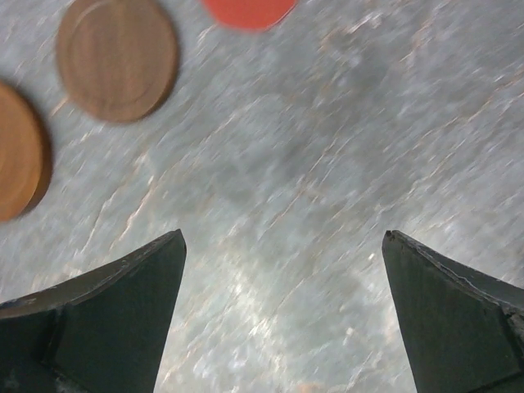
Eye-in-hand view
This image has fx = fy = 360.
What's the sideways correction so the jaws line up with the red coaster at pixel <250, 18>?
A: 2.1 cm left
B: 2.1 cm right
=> A
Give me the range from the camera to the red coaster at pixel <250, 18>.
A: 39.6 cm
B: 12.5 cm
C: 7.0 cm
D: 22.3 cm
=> D
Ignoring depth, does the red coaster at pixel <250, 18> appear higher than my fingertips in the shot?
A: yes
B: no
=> A
